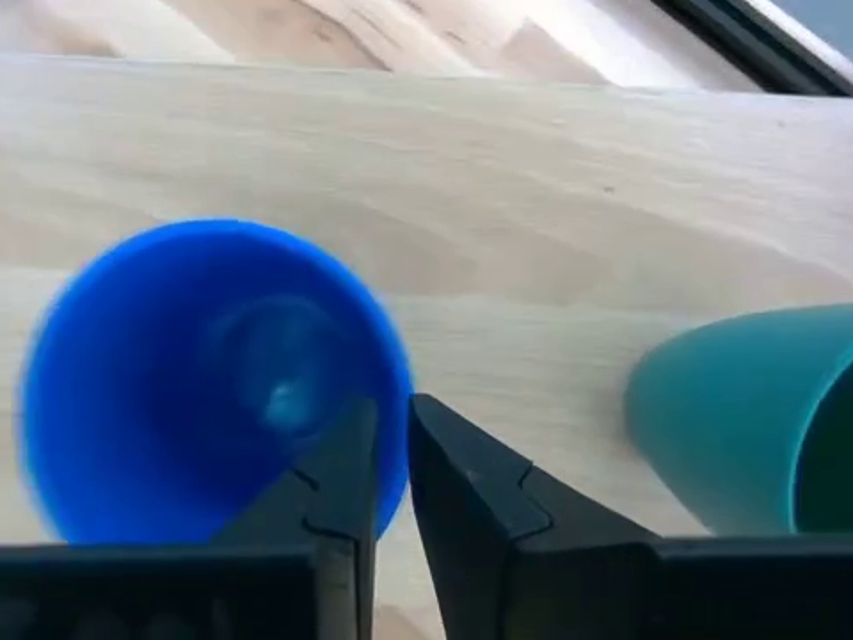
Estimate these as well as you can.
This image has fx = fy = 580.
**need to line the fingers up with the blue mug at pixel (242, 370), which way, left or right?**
left

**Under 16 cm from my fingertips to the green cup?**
Yes.

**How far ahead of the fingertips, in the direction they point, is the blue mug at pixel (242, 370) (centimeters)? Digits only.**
6.1

